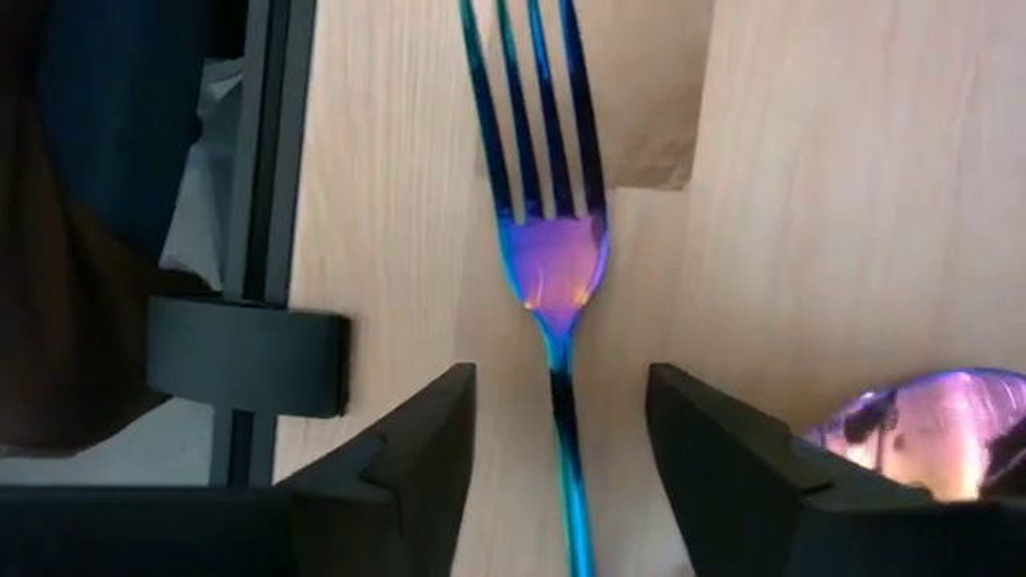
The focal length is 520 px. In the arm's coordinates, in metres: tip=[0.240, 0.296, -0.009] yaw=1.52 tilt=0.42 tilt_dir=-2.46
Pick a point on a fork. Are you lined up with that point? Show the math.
Fork: pixel (545, 241)
Going straight down, the gripper lands at: (565, 379)
Offset right in the image ≈ -0.001 m
Offset up in the image ≈ 0.029 m
Image right, in the arm's axes = (cos(yaw), sin(yaw)) = (cos(1.52), sin(1.52)) = (0.051, 0.999)
Image up, in the arm's axes = (-sin(yaw), cos(yaw)) = (-0.999, 0.051)
Move = offset right · image right + offset up · image up = -0.001 · (0.051, 0.999) + 0.029 · (-0.999, 0.051) = (-0.029, 0.000) m
New position = tip + move = (0.240, 0.296) + (-0.029, 0.000) = (0.211, 0.296) m
Length of the move = √((-0.029)² + 0.000²) = 0.029 m
Lined up (within 0.02 m)? 0.029 ≥ 0.02, so no
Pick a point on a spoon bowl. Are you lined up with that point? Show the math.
Spoon bowl: pixel (929, 431)
Going straight down, the gripper lands at: (565, 379)
Offset right in the image ≈ 0.063 m
Offset up in the image ≈ -0.004 m
Image right, in the arm's axes = (cos(yaw), sin(yaw)) = (cos(1.52), sin(1.52)) = (0.051, 0.999)
Image up, in the arm's axes = (-sin(yaw), cos(yaw)) = (-0.999, 0.051)
Move = offset right · image right + offset up · image up = 0.063 · (0.051, 0.999) + (-0.004) · (-0.999, 0.051) = (0.007, 0.063) m
New position = tip + move = (0.240, 0.296) + (0.007, 0.063) = (0.247, 0.359) m
Length of the move = √(0.007² + 0.063²) = 0.063 m
Lined up (within 0.02 m)? 0.063 ≥ 0.02, so no
